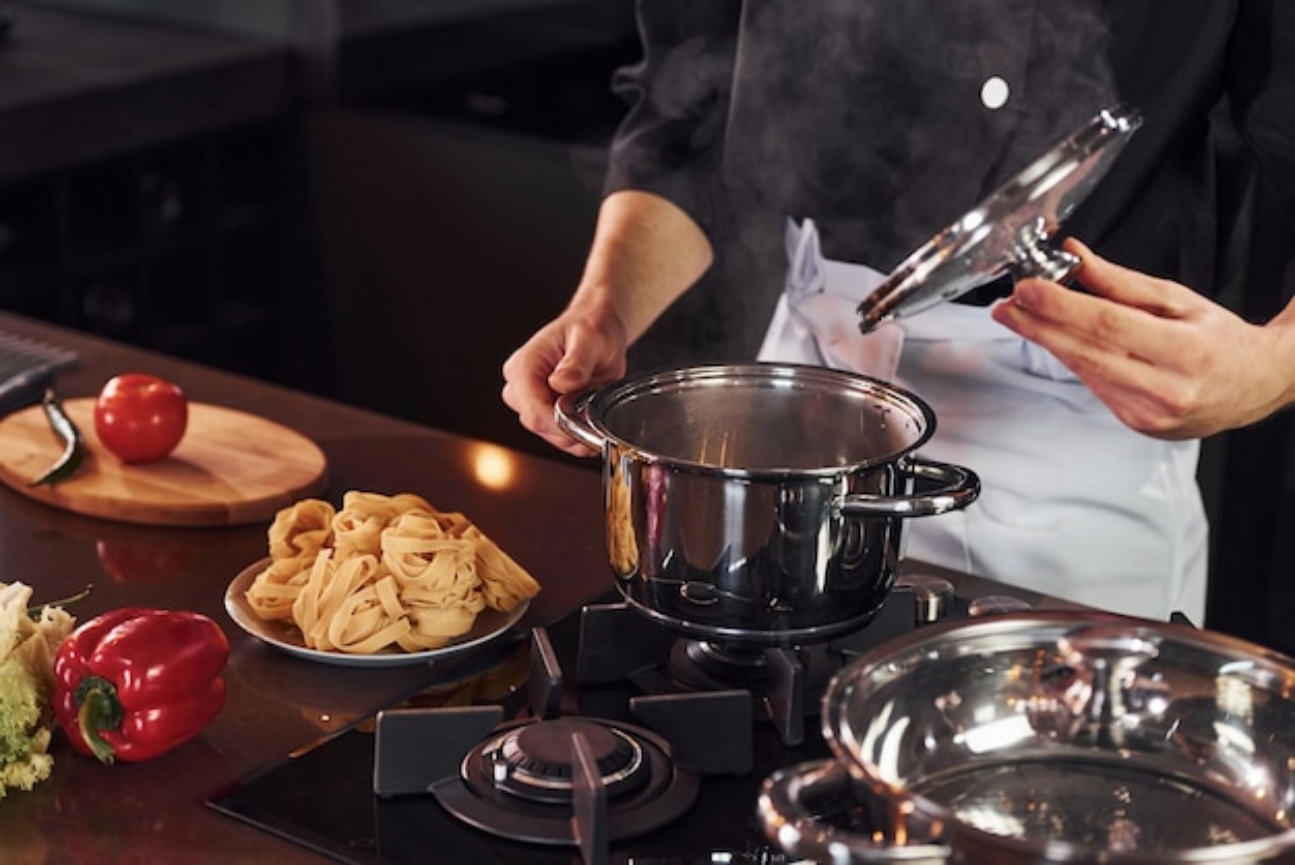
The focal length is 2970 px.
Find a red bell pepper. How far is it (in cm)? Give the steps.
Position in the image: (139, 681)
Edge pixels: (56, 714), (228, 644)
Size in pixels = √((228 − 56)² + (714 − 644)²) = 186 px
Real size ≈ 11.4 cm
Depth = focal length × real size / size in pixels = 2970 × 11.4 / 186 = 182.0 cm
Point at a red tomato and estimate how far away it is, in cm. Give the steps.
Position in the image: (141, 416)
Edge pixels: (96, 414), (187, 419)
Size in pixels = √((187 − 96)² + (419 − 414)²) = 91 px
Real size ≈ 7.0 cm
Depth = focal length × real size / size in pixels = 2970 × 7.0 / 91 = 228.5 cm
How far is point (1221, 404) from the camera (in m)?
2.016
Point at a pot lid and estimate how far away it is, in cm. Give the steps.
Position in the image: (1006, 226)
Edge pixels: (865, 332), (1140, 123)
Size in pixels = √((1140 − 865)² + (332 − 123)²) = 345 px
Real size ≈ 21.2 cm
Depth = focal length × real size / size in pixels = 2970 × 21.2 / 345 = 182.5 cm
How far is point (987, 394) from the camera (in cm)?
239.4
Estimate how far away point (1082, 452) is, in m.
2.376
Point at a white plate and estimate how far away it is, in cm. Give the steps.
Position in the image: (342, 659)
Edge pixels: (230, 617), (516, 623)
Size in pixels = √((516 − 230)² + (623 − 617)²) = 286 px
Real size ≈ 19.2 cm
Depth = focal length × real size / size in pixels = 2970 × 19.2 / 286 = 199.4 cm
